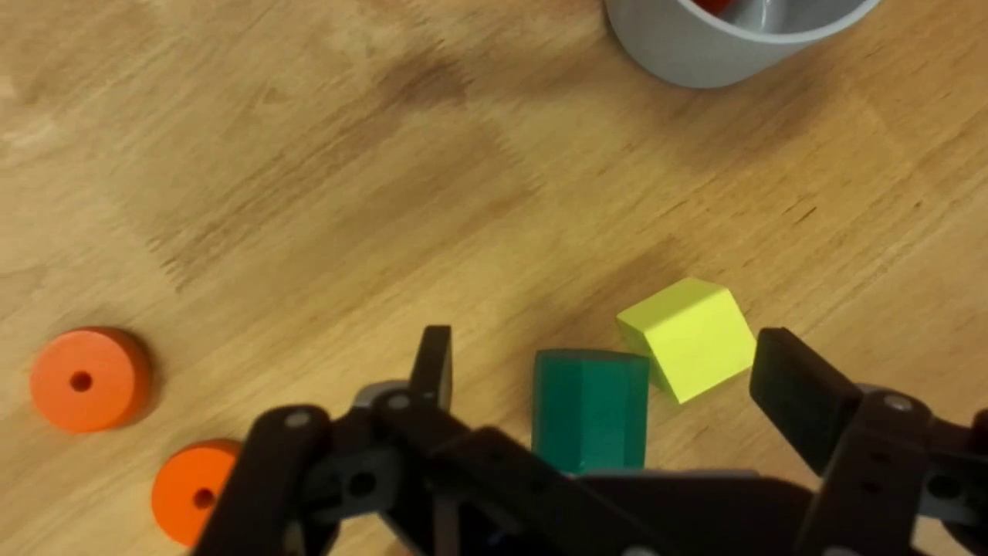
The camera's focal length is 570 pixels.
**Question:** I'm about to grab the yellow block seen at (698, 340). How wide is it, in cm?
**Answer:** 3.5 centimeters

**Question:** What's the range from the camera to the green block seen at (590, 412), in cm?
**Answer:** 18.4 centimeters

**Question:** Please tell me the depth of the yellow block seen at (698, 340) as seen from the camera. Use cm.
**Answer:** 19.2 centimeters

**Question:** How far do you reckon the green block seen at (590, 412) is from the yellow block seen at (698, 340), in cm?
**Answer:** 4.5 centimeters

